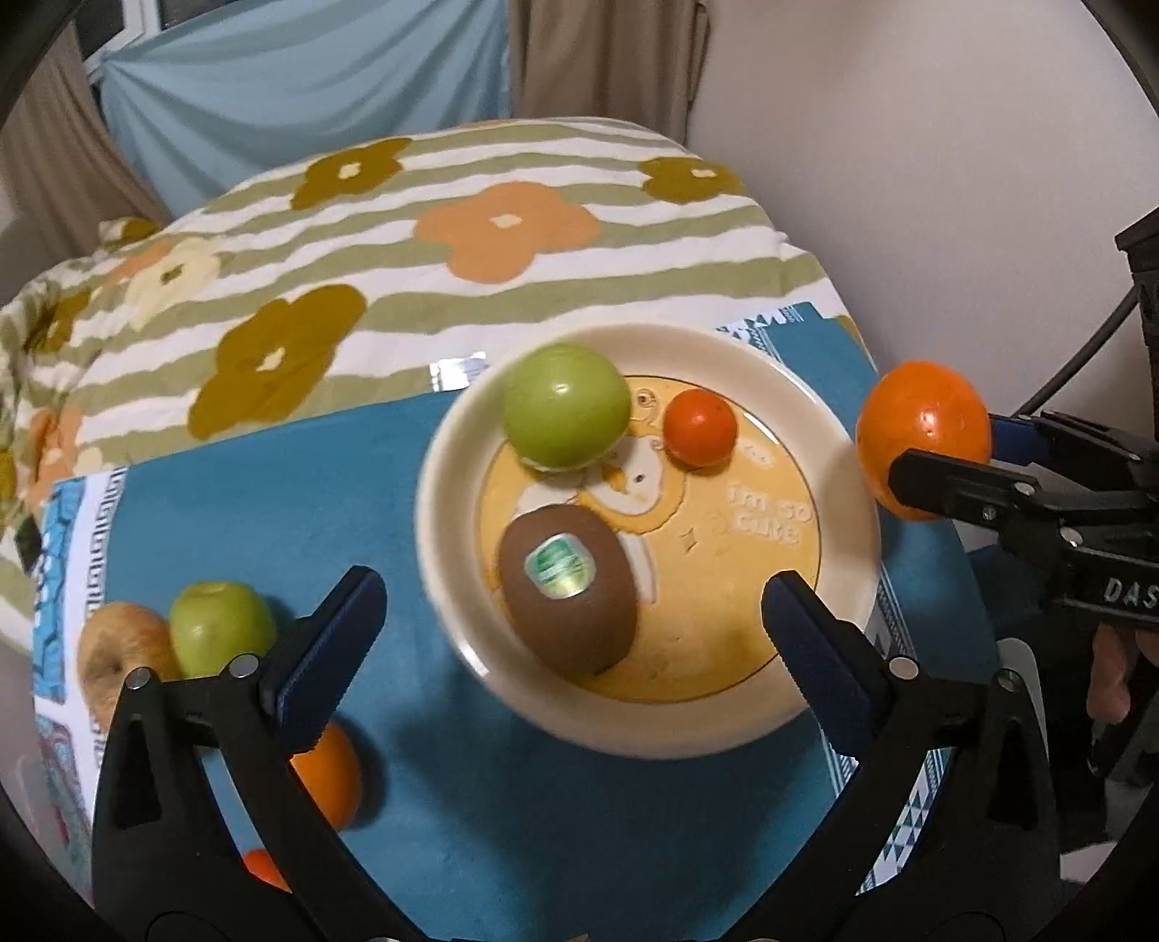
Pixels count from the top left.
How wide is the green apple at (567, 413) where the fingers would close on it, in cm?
Somewhere near 5.5 centimetres.

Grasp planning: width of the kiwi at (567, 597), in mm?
roughly 45 millimetres

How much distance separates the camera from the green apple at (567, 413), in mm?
Maybe 177 millimetres.

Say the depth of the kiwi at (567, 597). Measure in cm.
Roughly 14.1 centimetres.

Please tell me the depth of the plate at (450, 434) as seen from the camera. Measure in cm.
Maybe 18.2 centimetres.

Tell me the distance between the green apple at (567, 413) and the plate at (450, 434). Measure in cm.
Around 5.0 centimetres.

